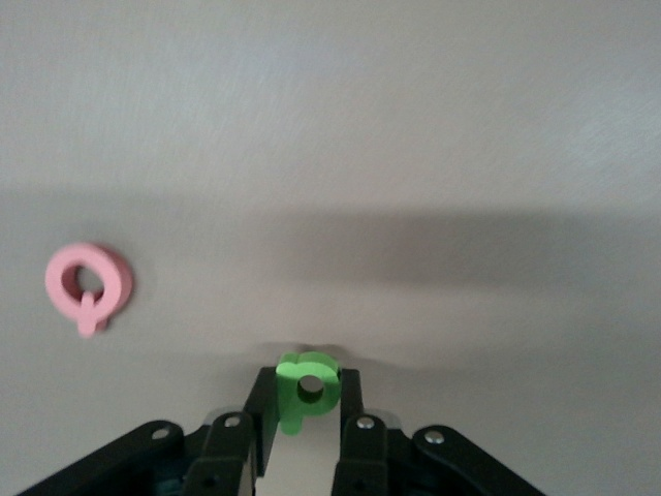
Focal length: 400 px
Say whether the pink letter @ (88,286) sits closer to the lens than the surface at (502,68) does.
No
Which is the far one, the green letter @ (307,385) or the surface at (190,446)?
The green letter @ (307,385)
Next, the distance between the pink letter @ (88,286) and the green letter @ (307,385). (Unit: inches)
4.1 inches
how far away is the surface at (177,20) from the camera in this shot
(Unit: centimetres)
14.9 centimetres
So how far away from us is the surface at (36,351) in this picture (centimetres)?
17.8 centimetres
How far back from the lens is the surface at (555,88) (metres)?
0.147 metres
